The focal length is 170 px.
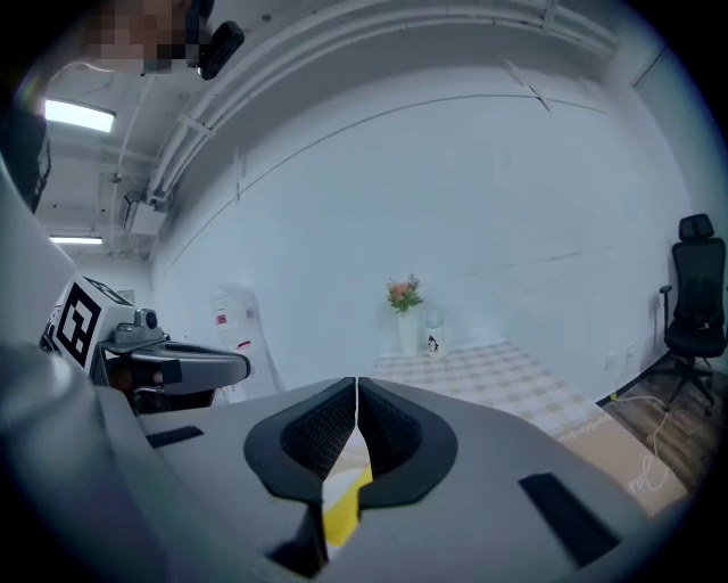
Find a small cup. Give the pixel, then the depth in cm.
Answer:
(433, 343), 67.3 cm

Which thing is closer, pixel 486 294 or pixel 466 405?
pixel 466 405

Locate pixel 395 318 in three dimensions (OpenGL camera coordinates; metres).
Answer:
(0.175, -0.133, -0.842)

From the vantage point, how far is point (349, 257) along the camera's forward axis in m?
0.90

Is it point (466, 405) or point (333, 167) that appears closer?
point (466, 405)

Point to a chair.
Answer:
(694, 300)

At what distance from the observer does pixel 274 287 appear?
3.514ft

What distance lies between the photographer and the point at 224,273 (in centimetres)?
124.0

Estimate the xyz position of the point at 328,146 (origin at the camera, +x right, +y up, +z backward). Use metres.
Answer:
(-0.208, 0.938, -0.895)

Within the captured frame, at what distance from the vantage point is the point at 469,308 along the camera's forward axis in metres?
0.71

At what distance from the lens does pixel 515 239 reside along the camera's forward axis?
61.7 centimetres

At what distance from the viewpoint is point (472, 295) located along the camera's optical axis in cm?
70.8

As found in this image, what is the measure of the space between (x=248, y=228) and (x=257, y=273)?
1.221ft

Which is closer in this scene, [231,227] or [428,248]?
[428,248]

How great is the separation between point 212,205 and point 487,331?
7.890ft

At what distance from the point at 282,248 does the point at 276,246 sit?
56 millimetres

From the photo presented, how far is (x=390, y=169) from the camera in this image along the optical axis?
79.5 cm

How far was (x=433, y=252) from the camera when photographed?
760 millimetres

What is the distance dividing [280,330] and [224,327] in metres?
0.43
